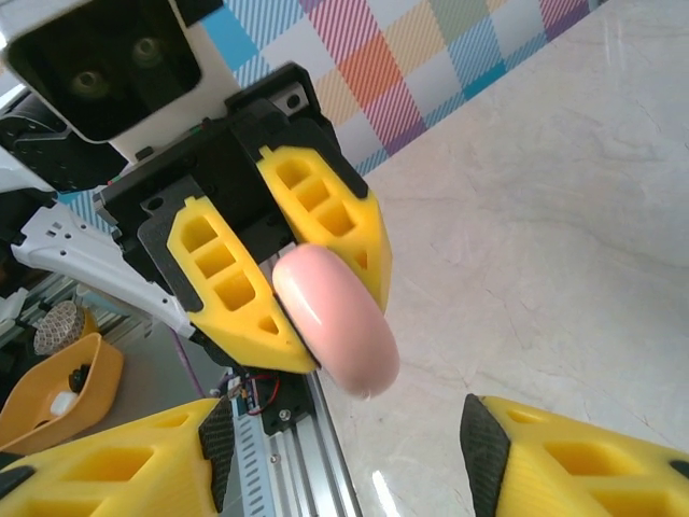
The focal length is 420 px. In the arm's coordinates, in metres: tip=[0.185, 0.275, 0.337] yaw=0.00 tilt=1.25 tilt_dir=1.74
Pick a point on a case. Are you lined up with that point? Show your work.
Case: pixel (336, 318)
Spot straight below the gripper: below the picture
Offset right in the picture ≈ -0.001 m
Offset up in the picture ≈ 0.025 m
Picture right, in the arm's axes = (cos(yaw), sin(yaw)) = (cos(0.00), sin(0.00)) = (1.000, 0.000)
Picture up, in the arm's axes = (-sin(yaw), cos(yaw)) = (0.000, 1.000)
Move = offset right * picture right + offset up * picture up = -0.001 * (1.000, 0.000) + 0.025 * (0.000, 1.000) = (-0.001, 0.025) m
Goal = tip + move = (0.185, 0.275) + (-0.001, 0.025) = (0.184, 0.300) m
Distance to move = sqrt((-0.001)^2 + 0.025^2) = 0.025 m
Lined up (within 0.02 m)? 0.025 >= 0.02, so no
